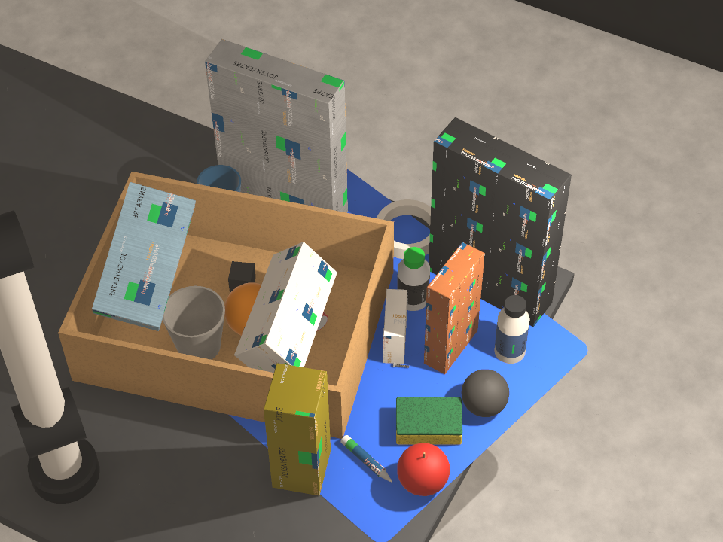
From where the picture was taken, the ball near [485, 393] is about 2.10 meters away.
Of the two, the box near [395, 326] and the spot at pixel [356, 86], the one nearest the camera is the box near [395, 326].
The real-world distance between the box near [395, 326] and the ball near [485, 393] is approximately 0.16 meters.
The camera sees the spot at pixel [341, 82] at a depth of 2.15 meters.
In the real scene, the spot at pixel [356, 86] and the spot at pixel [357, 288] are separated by 1.24 meters, point to point.
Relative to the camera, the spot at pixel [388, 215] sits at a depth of 2.35 meters.
